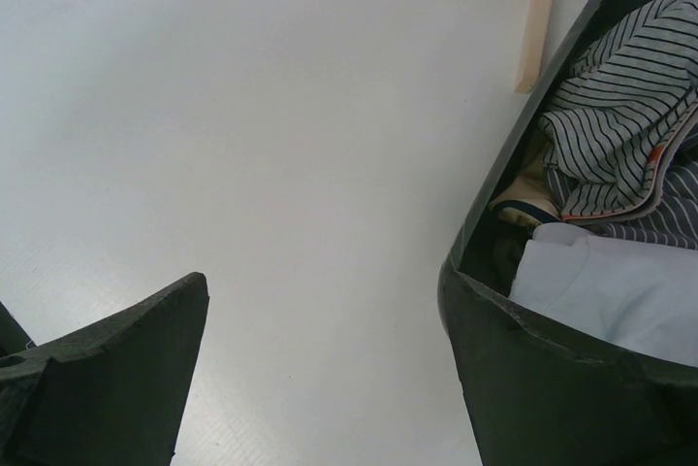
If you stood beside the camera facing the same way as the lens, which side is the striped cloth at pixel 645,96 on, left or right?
right
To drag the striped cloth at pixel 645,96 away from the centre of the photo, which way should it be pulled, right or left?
right
